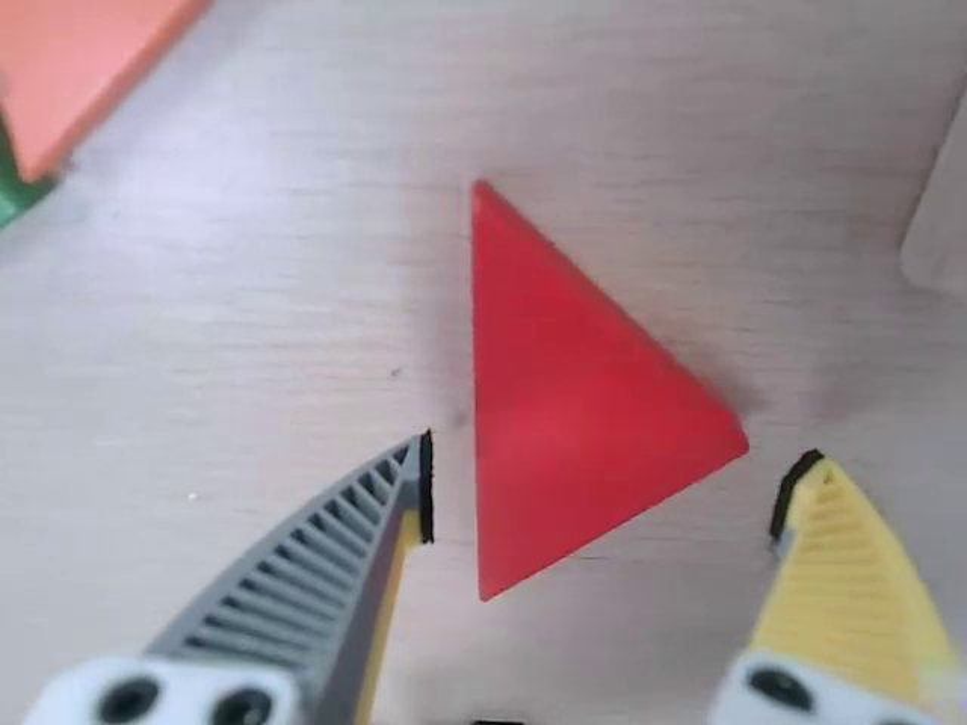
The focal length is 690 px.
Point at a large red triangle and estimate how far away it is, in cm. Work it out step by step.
Location: (567, 410)
Edge pixels: (473, 391), (711, 388)
Size in pixels = √((711 - 473)² + (391 - 388)²) = 238 px
Physical size ≈ 4.0 cm
Distance from the camera = focal length × physical size / size in pixels = 690 × 4.0 / 238 = 11.6 cm
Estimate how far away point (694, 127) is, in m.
0.093
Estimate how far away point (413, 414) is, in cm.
12.8
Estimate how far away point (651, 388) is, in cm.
10.9
